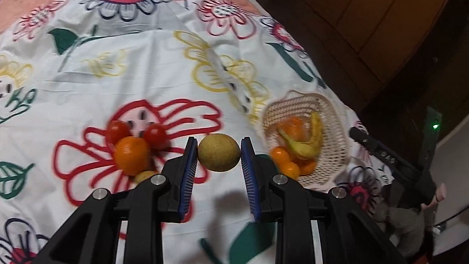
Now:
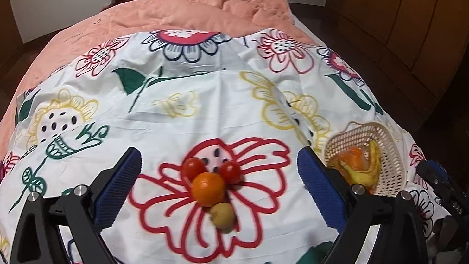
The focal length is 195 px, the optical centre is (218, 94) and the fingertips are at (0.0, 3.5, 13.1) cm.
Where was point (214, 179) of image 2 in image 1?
[138, 144]
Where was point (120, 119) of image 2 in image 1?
[47, 80]
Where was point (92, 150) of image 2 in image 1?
[20, 117]
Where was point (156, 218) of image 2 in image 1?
[82, 189]
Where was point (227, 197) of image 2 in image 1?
[153, 165]
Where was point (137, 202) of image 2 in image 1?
[62, 172]
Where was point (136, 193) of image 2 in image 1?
[61, 162]
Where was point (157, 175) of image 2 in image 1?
[81, 141]
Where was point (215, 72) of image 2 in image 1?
[149, 31]
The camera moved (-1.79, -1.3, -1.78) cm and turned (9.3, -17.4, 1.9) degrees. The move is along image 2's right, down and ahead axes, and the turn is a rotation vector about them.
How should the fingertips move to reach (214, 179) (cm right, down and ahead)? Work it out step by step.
In image 1: (138, 144)
Lens distortion: too large to triangulate
Depth by eye ≈ 19.8 cm
Right of the camera ≈ -0.4 cm
Down from the camera ≈ 9.2 cm
From the fingertips = (right, down, depth) - fingertips = (-0.4, 9.2, 19.8) - (0.0, 3.5, 13.1) = (-0.4, 5.7, 6.7) cm
Would closing now pinch that exact spot? no
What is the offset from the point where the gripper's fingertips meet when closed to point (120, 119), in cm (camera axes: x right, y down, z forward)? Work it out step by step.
In image 1: (47, 80)
Lens distortion: too large to triangulate
Depth by eye ≈ 27.8 cm
Right of the camera ≈ -15.4 cm
Down from the camera ≈ 3.8 cm
From the fingertips = (right, down, depth) - fingertips = (-15.4, 3.8, 27.8) - (0.0, 3.5, 13.1) = (-15.4, 0.3, 14.7) cm
Would closing now pinch that exact spot? no
